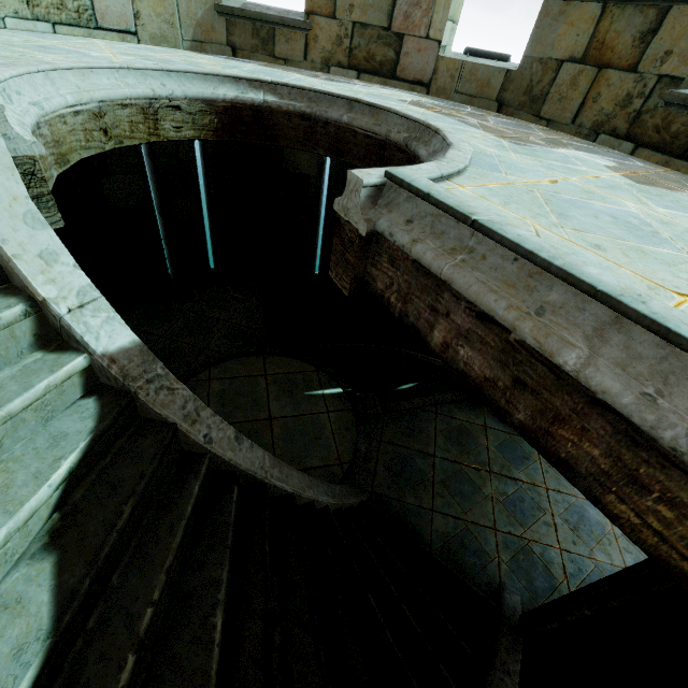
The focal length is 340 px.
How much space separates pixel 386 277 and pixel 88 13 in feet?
21.0

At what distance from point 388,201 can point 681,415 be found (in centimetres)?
146

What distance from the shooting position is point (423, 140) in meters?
3.39

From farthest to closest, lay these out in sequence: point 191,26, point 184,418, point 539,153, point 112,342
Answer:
point 191,26, point 539,153, point 184,418, point 112,342

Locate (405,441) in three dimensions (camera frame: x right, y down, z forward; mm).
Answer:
(1072, 1687, 5965)

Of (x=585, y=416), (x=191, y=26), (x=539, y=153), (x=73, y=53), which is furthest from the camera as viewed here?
(x=191, y=26)

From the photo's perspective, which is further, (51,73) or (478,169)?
(51,73)

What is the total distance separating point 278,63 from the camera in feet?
19.9

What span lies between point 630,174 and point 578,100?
7.14ft

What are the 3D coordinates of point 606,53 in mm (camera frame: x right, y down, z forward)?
(3185, -3523, 4168)

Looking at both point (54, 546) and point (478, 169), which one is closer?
point (54, 546)

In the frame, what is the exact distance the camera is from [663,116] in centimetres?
376

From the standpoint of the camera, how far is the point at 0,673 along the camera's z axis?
1417 millimetres

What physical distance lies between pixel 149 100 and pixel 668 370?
15.5 feet

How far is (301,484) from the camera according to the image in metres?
3.38

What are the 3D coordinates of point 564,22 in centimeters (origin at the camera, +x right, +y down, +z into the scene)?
(284, -413, 442)

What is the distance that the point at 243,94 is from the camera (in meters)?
4.01

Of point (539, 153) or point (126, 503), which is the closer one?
point (126, 503)

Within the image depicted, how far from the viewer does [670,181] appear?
10.6 ft

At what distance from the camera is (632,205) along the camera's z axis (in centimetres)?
234

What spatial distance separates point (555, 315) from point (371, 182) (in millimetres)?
1074

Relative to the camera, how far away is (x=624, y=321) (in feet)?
3.56

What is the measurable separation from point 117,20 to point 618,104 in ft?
22.7
